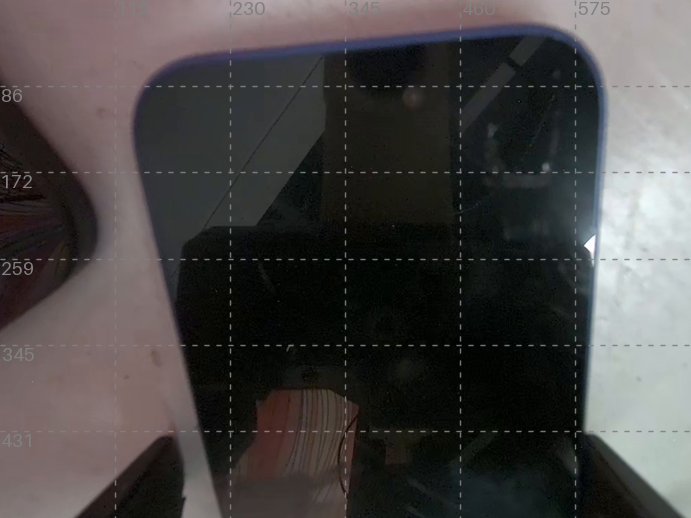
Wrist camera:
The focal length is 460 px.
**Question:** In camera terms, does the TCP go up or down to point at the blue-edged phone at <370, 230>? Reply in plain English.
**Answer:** Camera frame says up.

